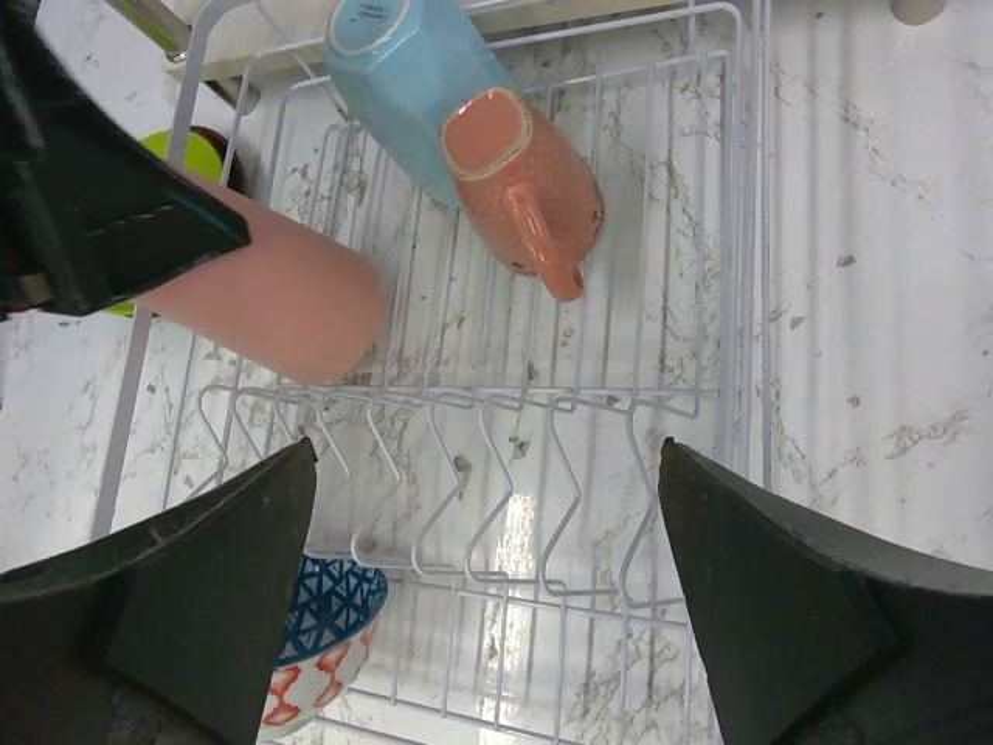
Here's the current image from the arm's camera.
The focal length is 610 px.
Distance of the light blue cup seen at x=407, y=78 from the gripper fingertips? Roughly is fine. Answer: 21 centimetres
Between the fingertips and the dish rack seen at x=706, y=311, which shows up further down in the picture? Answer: the fingertips
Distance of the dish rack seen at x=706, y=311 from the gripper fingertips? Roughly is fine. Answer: 22 centimetres
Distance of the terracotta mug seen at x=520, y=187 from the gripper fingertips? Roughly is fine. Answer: 16 centimetres
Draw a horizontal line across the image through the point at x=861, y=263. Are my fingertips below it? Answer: yes
